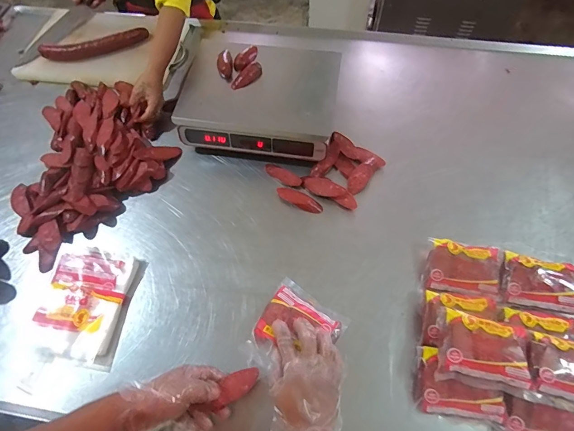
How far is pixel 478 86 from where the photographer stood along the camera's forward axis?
0.91 m

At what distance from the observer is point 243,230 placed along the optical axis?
0.75 meters

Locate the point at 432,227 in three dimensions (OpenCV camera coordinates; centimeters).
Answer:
(30.9, 2.6, 73.2)

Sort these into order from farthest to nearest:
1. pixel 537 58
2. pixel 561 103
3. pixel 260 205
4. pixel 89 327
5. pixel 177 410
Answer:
pixel 537 58
pixel 561 103
pixel 260 205
pixel 89 327
pixel 177 410

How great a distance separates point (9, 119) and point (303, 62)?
2.638 ft

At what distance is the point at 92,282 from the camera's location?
2.245 feet

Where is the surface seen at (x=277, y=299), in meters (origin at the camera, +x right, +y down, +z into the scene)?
(-0.018, 0.159, 0.649)

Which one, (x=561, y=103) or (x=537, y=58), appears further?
(x=537, y=58)

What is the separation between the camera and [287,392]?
1.728 ft

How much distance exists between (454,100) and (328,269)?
1.852 ft

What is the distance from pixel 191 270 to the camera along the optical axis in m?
0.71

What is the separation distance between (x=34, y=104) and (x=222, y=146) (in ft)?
1.89

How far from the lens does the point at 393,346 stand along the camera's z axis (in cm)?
62.7

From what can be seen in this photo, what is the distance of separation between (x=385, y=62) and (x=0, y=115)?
42.06 inches

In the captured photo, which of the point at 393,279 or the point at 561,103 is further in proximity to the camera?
the point at 561,103

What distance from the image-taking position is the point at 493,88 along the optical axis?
2.953 ft

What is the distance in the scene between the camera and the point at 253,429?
0.59 meters

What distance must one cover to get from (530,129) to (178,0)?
93.2cm

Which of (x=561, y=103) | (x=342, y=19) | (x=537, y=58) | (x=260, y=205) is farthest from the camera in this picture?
(x=342, y=19)

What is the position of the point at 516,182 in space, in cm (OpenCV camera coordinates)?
(51.3, -7.3, 77.0)

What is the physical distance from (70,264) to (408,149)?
784 millimetres

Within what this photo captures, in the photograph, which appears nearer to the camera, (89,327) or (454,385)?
(454,385)

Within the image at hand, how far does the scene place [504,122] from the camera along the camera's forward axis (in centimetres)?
83.9
